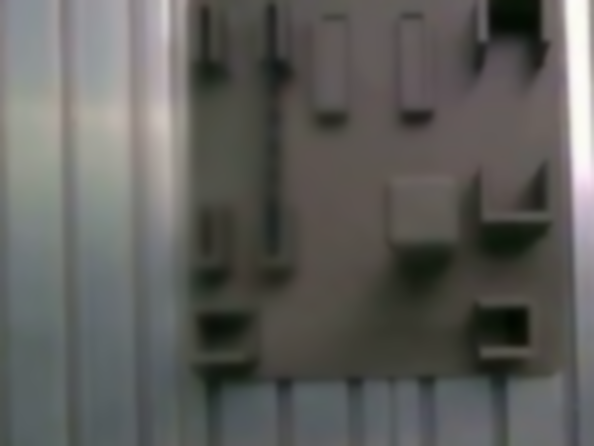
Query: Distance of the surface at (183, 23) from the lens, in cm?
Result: 54.0 cm.
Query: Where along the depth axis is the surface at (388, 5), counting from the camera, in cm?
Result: 51.3 cm.
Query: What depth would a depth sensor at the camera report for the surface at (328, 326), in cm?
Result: 49.6 cm.
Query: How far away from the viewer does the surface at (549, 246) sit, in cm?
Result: 48.4 cm.
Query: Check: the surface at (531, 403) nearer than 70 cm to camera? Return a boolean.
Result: True
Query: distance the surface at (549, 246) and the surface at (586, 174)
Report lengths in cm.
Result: 4.7 cm.
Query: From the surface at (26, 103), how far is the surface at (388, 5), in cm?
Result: 21.1 cm.
